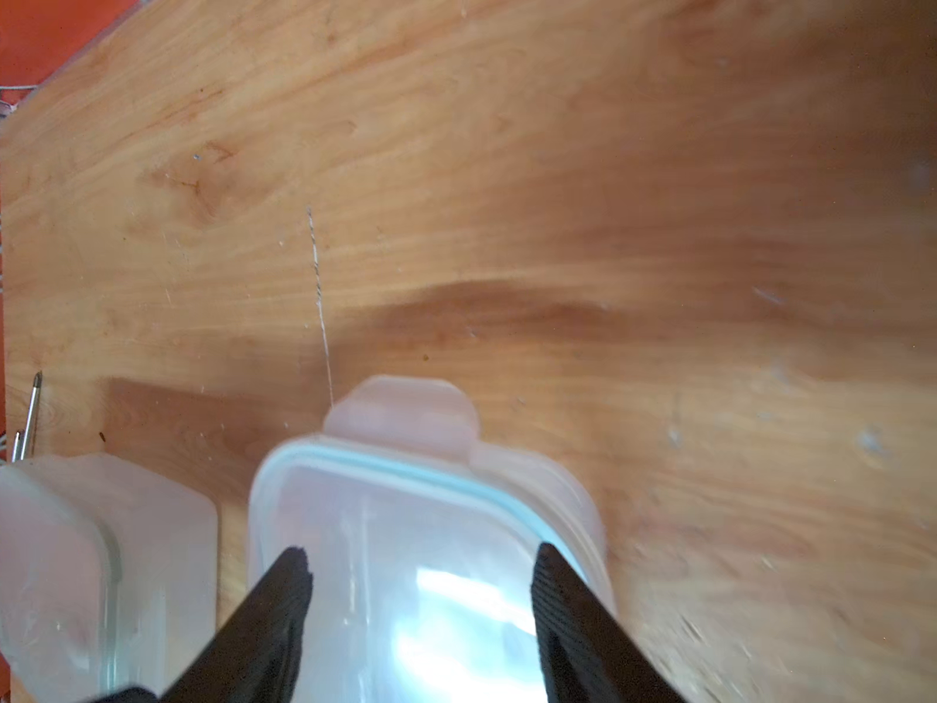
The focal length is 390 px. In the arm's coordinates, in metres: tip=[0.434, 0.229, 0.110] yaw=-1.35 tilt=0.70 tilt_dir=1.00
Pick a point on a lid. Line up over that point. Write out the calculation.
Lid: at (55, 572)
Going straight down, the gripper lands at: (530, 468)
Error right in the picture ~ -0.281 m
Error up in the picture ~ -0.087 m
Picture right, in the arm's axes = (cos(yaw), sin(yaw)) = (cos(-1.35), sin(-1.35)) = (0.219, -0.976)
Picture up, in the arm's axes = (-sin(yaw), cos(yaw)) = (0.976, 0.219)
Move = error right * picture right + error up * picture up = -0.281 * (0.219, -0.976) + (-0.087) * (0.976, 0.219) = (-0.146, 0.255) m
New position = tip + move = (0.434, 0.229) + (-0.146, 0.255) = (0.288, 0.484) m
Distance to move = sqrt((-0.146)**2 + 0.255**2) = 0.294 m
Lined up already (within 0.02 m)? 0.294 >= 0.02, so no
